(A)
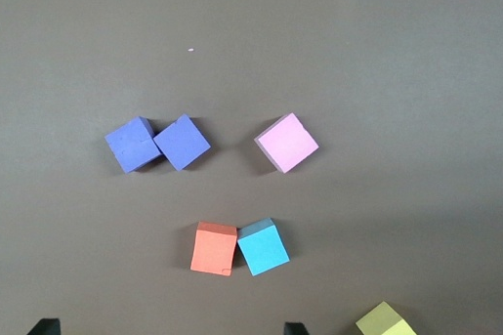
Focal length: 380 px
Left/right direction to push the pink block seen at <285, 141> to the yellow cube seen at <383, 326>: right.
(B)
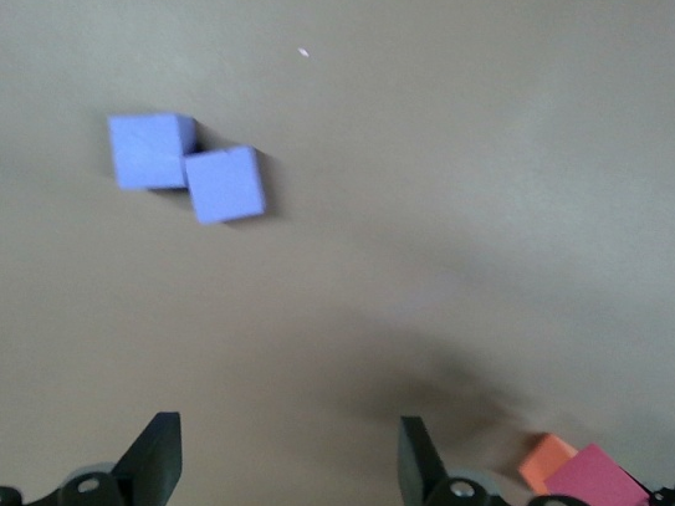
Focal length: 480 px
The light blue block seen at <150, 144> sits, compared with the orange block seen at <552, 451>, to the left in the photo.
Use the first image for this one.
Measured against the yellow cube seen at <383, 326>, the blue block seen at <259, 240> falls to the left in the image.
